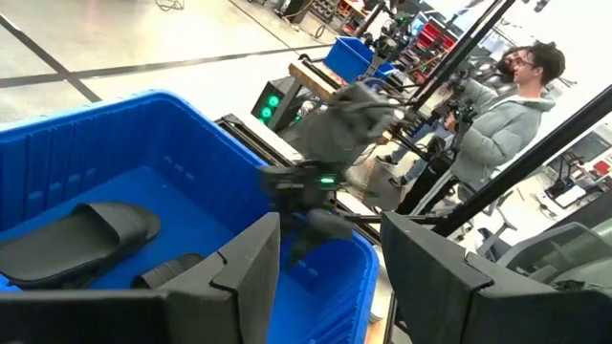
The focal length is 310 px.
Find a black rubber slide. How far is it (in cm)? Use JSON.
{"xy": [55, 258], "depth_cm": 38.3}
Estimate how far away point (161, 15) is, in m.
3.347
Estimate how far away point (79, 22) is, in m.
2.486
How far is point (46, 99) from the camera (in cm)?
178.5
